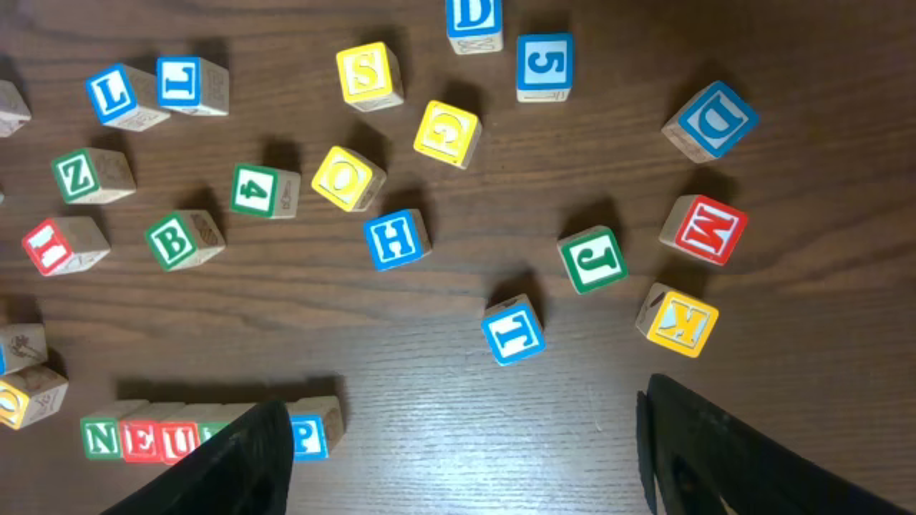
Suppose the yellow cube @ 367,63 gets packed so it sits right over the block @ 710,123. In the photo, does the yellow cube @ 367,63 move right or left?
Right.
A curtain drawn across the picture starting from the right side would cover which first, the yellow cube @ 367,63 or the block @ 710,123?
The block.
